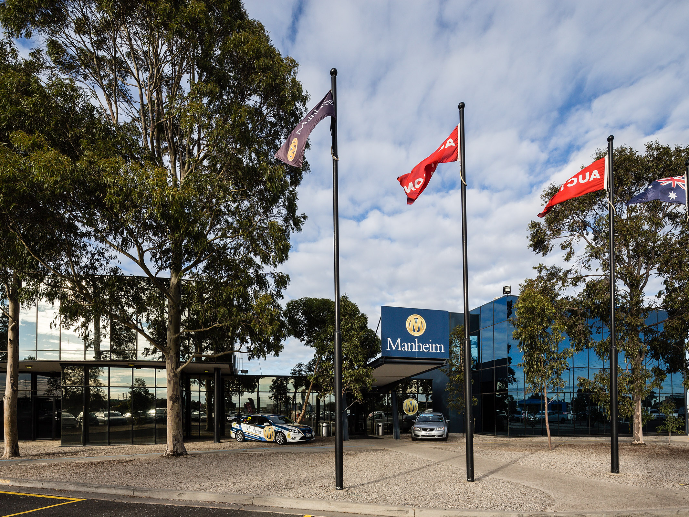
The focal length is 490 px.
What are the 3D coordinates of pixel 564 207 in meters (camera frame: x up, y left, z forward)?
(2.53, -11.01, 24.61)

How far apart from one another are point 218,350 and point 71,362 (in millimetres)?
9492

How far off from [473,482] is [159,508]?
21.7ft

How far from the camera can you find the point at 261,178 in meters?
17.6

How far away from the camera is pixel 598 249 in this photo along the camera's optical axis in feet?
76.1

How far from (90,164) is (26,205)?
211cm

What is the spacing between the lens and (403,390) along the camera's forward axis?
3490cm

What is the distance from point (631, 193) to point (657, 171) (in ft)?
4.78

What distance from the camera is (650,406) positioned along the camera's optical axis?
106 ft

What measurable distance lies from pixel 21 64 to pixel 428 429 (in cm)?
2404

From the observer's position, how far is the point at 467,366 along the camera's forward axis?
1071 centimetres

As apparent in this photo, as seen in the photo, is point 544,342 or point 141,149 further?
point 544,342

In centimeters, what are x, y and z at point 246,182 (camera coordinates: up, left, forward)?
(266, 339, 1720)

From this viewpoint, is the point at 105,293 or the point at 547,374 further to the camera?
the point at 547,374

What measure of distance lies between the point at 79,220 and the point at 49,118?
3108mm

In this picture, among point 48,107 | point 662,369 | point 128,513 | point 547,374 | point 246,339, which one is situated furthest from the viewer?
point 662,369

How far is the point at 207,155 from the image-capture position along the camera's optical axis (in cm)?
1770

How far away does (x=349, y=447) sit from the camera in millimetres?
22014

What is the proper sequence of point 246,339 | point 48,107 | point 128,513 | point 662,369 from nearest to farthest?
point 128,513
point 48,107
point 246,339
point 662,369

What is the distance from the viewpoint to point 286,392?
3425cm

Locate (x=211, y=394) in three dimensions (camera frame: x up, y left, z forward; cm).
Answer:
(-879, 863, 3202)

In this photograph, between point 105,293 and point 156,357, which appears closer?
point 105,293

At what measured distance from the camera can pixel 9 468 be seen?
1477cm
